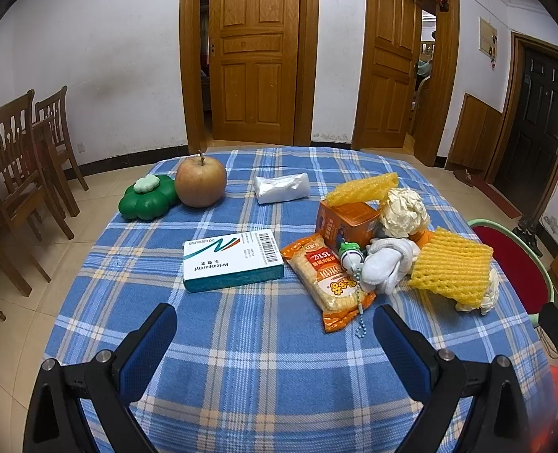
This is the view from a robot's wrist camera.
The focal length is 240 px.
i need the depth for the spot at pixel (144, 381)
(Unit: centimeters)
6.2 cm
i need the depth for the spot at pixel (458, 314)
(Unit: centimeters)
17.4 cm
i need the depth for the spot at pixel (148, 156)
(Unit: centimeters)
172.1 cm
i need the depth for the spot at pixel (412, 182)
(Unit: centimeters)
38.2 cm
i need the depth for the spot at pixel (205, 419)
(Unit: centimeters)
11.0 cm
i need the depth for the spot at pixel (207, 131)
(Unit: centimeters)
213.9 cm
